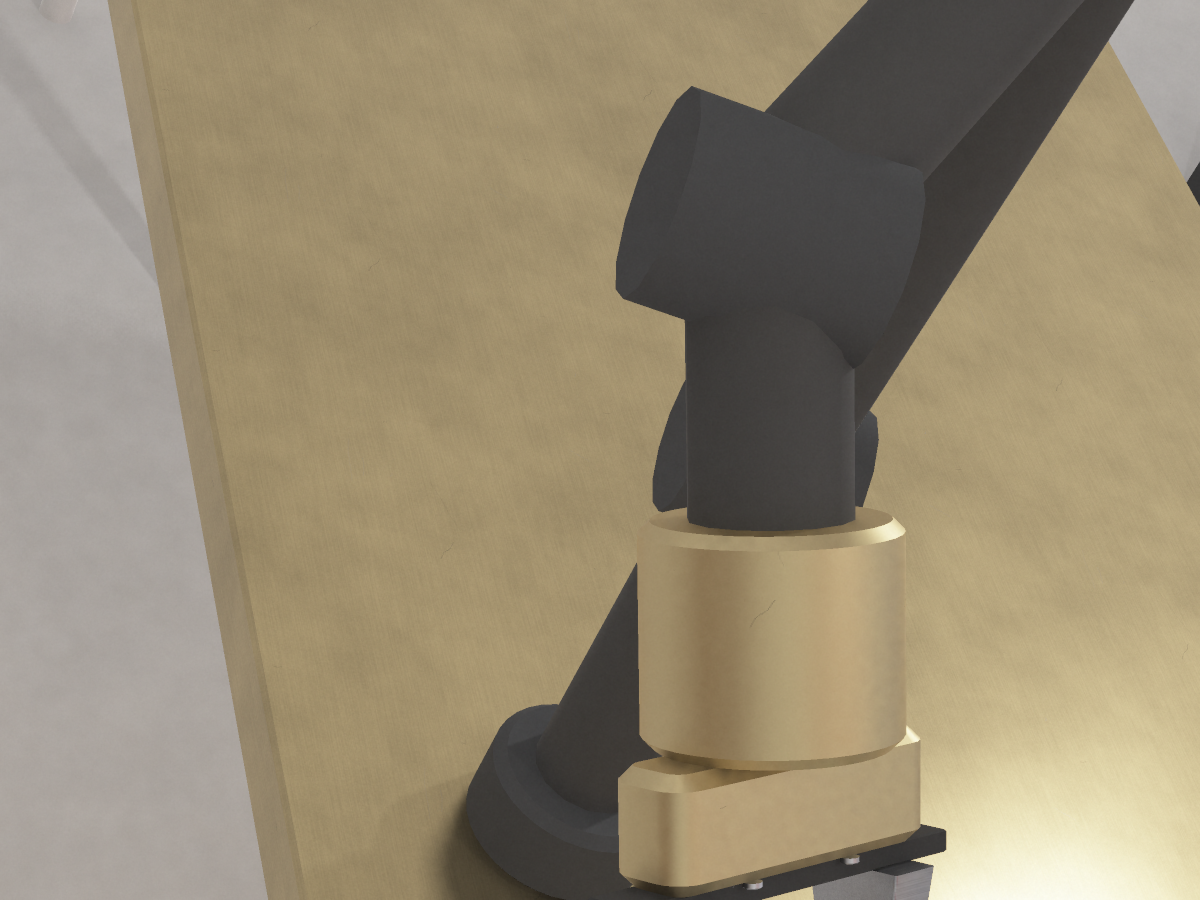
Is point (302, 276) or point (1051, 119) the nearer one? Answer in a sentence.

It looks like point (1051, 119) is nearer.

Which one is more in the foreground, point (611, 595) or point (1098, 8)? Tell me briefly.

Point (1098, 8), I think.

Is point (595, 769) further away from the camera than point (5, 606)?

no

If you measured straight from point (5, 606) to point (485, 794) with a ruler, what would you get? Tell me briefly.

107.3 centimetres

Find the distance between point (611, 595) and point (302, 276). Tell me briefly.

Best guess: 20.2 centimetres.

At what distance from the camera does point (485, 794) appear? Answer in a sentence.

It's 112.5 centimetres away.

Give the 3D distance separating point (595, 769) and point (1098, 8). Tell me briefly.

About 35.0 centimetres.

